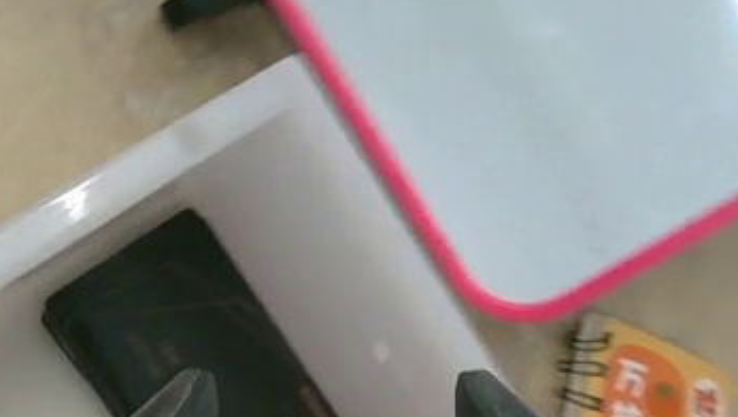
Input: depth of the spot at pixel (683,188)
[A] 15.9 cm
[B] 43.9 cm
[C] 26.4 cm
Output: [C] 26.4 cm
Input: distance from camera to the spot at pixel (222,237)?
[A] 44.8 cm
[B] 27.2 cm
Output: [B] 27.2 cm
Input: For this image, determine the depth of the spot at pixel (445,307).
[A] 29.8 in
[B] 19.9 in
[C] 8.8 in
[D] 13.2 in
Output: [C] 8.8 in
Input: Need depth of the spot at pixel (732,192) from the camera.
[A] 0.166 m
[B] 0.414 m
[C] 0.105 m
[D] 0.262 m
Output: [D] 0.262 m
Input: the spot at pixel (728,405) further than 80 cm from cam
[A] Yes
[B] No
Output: [B] No
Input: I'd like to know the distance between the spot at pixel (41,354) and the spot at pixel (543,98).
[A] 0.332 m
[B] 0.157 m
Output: [B] 0.157 m
